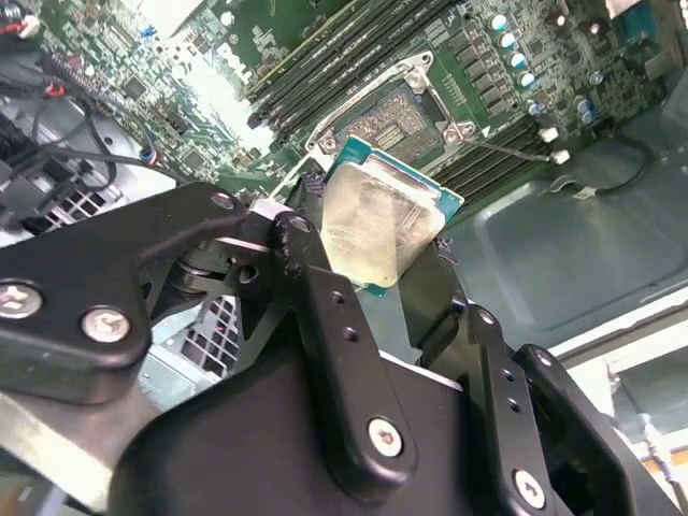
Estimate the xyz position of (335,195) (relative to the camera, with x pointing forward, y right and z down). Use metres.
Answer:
(0.138, -0.002, -0.020)

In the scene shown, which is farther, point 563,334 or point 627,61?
point 627,61

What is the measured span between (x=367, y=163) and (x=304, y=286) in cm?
6.2

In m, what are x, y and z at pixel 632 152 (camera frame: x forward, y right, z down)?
(0.267, 0.184, -0.066)

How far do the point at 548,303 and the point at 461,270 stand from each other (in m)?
0.07

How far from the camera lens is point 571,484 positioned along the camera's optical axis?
9.0cm

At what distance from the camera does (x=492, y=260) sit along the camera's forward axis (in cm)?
28.9

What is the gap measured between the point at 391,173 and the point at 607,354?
0.15m

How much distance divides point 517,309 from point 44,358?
240 millimetres

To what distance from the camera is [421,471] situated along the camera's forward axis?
0.223ft

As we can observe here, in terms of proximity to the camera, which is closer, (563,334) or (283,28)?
(563,334)

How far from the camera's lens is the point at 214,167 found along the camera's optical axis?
1.019 ft

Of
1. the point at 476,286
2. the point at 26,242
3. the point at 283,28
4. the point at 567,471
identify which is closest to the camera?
the point at 26,242

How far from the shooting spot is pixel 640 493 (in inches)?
3.14

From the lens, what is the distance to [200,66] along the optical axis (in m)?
0.27

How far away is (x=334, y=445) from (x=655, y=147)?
0.946 feet

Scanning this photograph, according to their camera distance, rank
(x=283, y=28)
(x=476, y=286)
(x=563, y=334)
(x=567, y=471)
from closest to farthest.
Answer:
(x=567, y=471) < (x=563, y=334) < (x=283, y=28) < (x=476, y=286)

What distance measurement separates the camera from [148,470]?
0.05 metres

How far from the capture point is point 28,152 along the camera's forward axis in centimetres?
24.7

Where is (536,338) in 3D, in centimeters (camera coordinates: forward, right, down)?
(22.4, 10.3, 4.3)

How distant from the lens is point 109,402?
2.38 inches

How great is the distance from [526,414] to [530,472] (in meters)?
0.02

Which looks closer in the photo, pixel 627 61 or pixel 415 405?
pixel 415 405
